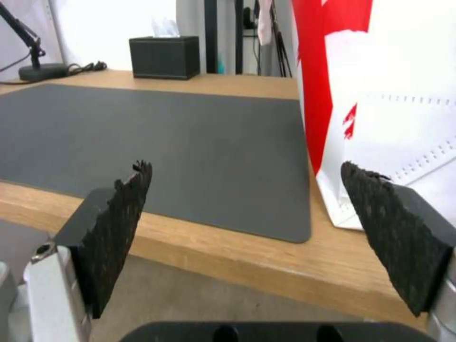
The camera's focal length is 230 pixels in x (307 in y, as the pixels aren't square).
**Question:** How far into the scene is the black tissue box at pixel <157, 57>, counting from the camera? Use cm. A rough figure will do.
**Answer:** 76 cm

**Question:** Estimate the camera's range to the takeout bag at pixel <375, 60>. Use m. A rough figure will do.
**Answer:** 0.20 m

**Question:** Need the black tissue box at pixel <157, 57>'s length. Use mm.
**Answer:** 227 mm

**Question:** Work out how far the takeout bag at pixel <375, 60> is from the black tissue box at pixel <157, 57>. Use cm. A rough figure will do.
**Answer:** 70 cm

